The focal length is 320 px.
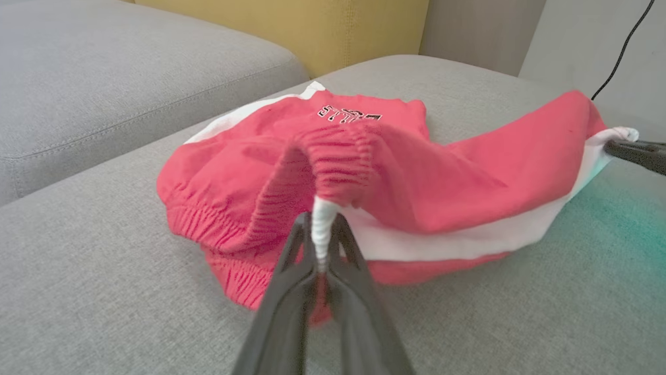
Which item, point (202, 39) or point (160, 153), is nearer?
point (160, 153)

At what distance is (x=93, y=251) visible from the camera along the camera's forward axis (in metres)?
0.195

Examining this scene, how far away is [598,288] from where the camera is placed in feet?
0.659

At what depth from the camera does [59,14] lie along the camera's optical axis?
2.490 feet

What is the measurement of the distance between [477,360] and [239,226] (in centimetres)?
13.4

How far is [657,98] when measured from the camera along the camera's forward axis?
0.753 metres

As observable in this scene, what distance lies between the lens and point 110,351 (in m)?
0.146

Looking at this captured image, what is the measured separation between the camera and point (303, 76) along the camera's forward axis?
67.6 centimetres

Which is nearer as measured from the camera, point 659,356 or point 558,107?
point 659,356

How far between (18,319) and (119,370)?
0.239 feet

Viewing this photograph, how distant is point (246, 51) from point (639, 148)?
1.934ft

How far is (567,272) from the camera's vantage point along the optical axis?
0.206 metres

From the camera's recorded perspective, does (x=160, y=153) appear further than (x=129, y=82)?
No

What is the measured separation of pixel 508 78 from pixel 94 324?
0.543 meters

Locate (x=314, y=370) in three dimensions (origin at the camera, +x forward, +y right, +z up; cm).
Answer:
(14.6, -0.8, -8.5)

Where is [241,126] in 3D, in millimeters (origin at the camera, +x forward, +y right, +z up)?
(285, -81, 54)

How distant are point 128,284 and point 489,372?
19.7 centimetres

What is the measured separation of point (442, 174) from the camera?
0.405 ft

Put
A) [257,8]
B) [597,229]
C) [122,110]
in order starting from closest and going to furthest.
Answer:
[597,229] → [122,110] → [257,8]

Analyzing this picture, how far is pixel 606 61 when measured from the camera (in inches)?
30.79

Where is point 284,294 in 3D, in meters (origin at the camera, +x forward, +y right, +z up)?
(0.071, -0.011, -0.024)

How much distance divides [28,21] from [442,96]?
37.52 inches

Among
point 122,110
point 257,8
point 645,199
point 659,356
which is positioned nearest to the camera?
point 659,356
